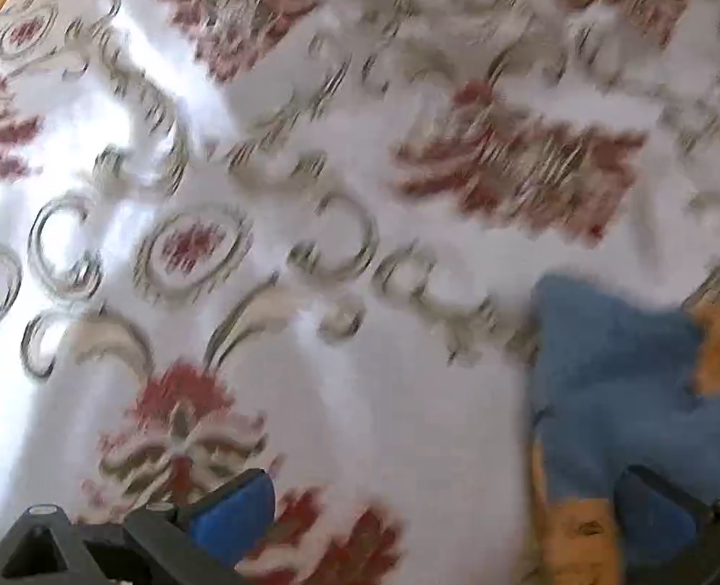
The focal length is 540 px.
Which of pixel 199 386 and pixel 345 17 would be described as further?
pixel 345 17

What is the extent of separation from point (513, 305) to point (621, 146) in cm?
16.3

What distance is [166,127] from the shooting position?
0.337 metres

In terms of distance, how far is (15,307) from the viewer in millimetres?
216

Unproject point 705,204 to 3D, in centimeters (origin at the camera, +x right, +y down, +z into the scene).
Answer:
(19.4, -5.6, 26.0)

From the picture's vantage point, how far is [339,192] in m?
0.307

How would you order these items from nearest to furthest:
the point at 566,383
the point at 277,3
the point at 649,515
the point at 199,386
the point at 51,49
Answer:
the point at 649,515 < the point at 566,383 < the point at 199,386 < the point at 51,49 < the point at 277,3

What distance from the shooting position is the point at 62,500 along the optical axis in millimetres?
175

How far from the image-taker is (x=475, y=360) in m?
0.205

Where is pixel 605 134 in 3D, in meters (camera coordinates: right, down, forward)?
(0.159, -0.110, 0.321)

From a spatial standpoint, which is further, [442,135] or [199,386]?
[442,135]

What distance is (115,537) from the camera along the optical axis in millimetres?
88

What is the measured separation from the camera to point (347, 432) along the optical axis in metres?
0.190

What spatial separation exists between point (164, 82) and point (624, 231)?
325mm

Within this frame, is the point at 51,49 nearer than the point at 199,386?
No

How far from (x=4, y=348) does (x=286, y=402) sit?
0.439 ft

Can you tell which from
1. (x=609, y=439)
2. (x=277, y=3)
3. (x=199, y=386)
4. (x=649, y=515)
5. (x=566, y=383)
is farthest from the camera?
(x=277, y=3)

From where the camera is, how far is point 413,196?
0.990ft

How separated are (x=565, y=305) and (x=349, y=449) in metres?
0.097

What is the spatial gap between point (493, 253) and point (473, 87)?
7.89 inches

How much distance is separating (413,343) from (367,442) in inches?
1.92

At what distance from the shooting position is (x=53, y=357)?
0.215 m

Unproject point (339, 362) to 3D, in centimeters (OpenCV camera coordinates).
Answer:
(-0.8, 2.8, 21.4)
